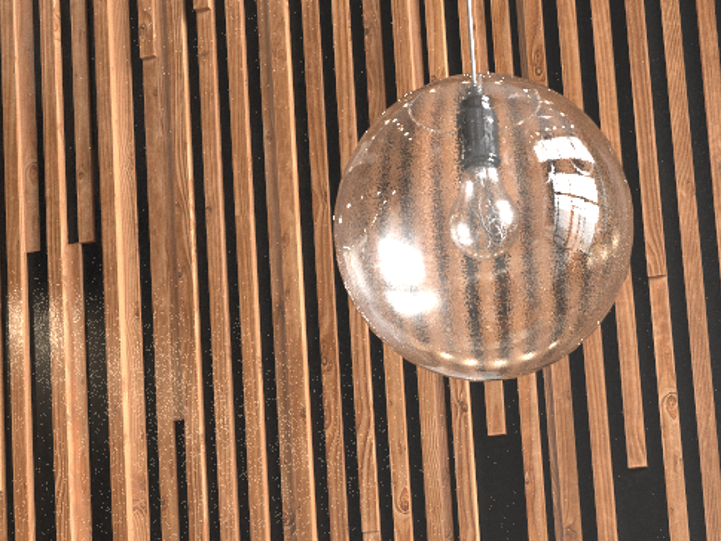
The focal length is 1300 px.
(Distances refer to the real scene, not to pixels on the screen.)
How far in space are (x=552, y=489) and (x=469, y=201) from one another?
88.6 inches

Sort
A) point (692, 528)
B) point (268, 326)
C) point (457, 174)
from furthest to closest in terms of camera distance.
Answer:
point (268, 326) > point (692, 528) > point (457, 174)

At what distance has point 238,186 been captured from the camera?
357 cm

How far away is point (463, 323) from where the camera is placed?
974mm

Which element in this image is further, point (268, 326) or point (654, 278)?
point (268, 326)

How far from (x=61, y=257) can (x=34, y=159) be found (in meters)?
0.32

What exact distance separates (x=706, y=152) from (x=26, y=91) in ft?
6.24

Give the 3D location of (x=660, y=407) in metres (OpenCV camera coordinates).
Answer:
(0.71, 0.32, 3.05)

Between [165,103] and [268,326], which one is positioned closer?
[268,326]

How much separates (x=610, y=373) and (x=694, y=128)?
631 mm

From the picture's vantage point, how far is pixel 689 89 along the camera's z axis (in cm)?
328

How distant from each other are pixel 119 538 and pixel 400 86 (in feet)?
4.50

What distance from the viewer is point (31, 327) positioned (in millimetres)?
3694

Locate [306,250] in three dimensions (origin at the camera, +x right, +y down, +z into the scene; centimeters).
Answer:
(-14, -5, 349)

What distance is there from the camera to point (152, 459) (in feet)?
11.4

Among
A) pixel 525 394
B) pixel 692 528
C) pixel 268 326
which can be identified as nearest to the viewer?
pixel 692 528

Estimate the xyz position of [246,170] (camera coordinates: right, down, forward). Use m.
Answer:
(-0.30, -0.25, 3.58)

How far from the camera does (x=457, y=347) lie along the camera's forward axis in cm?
99

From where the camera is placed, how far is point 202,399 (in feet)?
11.4

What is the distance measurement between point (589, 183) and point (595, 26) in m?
2.49

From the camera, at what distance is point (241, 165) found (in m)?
3.59

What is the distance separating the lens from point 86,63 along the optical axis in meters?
3.85

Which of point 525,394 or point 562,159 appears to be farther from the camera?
point 525,394
